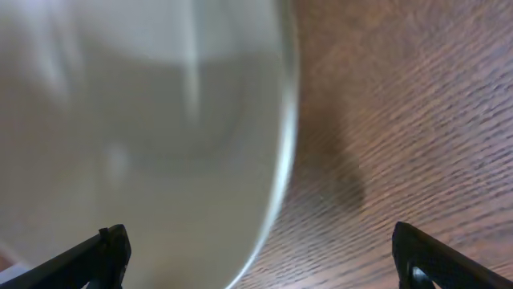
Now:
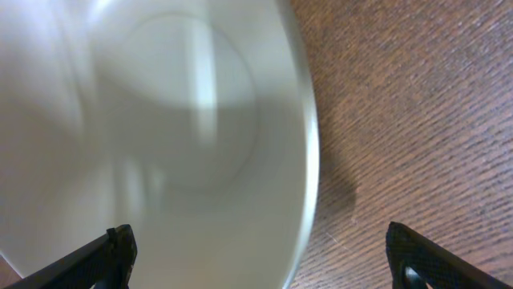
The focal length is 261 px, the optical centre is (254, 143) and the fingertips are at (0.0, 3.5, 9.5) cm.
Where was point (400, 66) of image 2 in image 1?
[397, 3]
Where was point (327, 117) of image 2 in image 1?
[316, 69]
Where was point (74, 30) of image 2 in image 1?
out of view
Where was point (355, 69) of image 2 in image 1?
[349, 10]
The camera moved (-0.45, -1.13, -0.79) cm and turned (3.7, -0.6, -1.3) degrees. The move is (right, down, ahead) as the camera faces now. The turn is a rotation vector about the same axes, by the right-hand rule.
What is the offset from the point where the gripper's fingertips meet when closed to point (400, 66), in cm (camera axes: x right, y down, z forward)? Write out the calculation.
In image 1: (397, 3)
Lens distortion: small
With the camera's turn undone = (397, 3) rotated by (-3.7, 0.6, 1.3) degrees = (399, 26)
Parallax in y = 26 - 66 = -40 px
Pixels from centre = 26 - 143 = -117 px
Depth = (focal length * move down - pixels from centre * move ahead) / parallax = (261 * (-1.13) - (-117) * (-0.79)) / (-40) = (-294.93 - 92.43) / (-40) = -387.36 / (-40) = 9.7 cm
Right of the camera = (x - centre x) * depth / focal length = (400 - 254) * 9.7 / 261 = 5.4 cm
Down from the camera = (y - centre y) * depth / focal length = (66 - 143) * 9.7 / 261 = -2.9 cm
From the fingertips = (right, down, depth) - fingertips = (5.4, -2.9, 9.7) - (0.0, 3.5, 9.5) = (5.4, -6.4, 0.2) cm
Is that point where the fingertips would close? no
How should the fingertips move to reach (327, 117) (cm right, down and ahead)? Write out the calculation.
In image 1: (316, 69)
Lens distortion: small
With the camera's turn undone = (316, 69) rotated by (-3.7, 0.6, 1.3) degrees = (319, 88)
Parallax in y = 88 - 117 = -29 px
Pixels from centre = 88 - 143 = -55 px
Depth = (focal length * move down - pixels from centre * move ahead) / parallax = (261 * (-1.13) - (-55) * (-0.79)) / (-29) = (-294.93 - 43.45) / (-29) = -338.38 / (-29) = 11.7 cm
Right of the camera = (x - centre x) * depth / focal length = (327 - 254) * 11.7 / 261 = 3.3 cm
Down from the camera = (y - centre y) * depth / focal length = (117 - 143) * 11.7 / 261 = -1.2 cm
From the fingertips = (right, down, depth) - fingertips = (3.3, -1.2, 11.7) - (0.0, 3.5, 9.5) = (3.3, -4.7, 2.2) cm
Is that point where the fingertips would close? no
